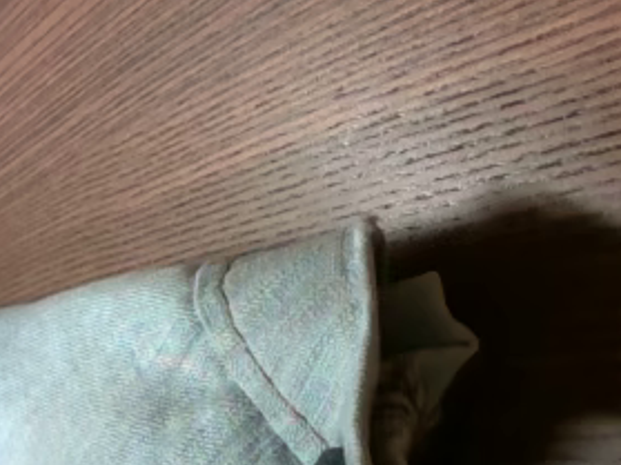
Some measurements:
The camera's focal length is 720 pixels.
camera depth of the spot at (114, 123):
18.5 cm
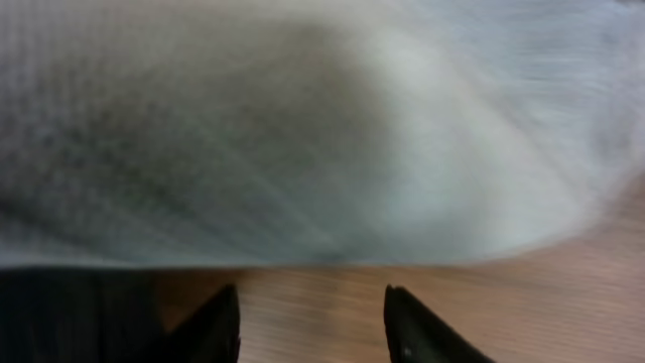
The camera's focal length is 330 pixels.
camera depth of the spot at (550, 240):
11.5 cm
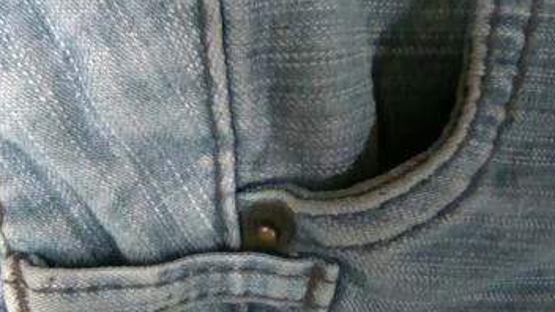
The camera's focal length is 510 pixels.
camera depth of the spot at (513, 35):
9.4 cm
